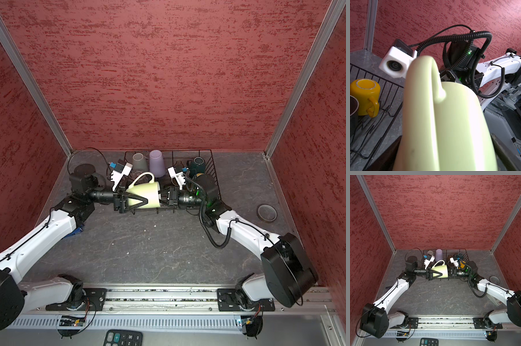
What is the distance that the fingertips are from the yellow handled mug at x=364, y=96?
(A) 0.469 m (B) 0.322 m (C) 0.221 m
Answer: B
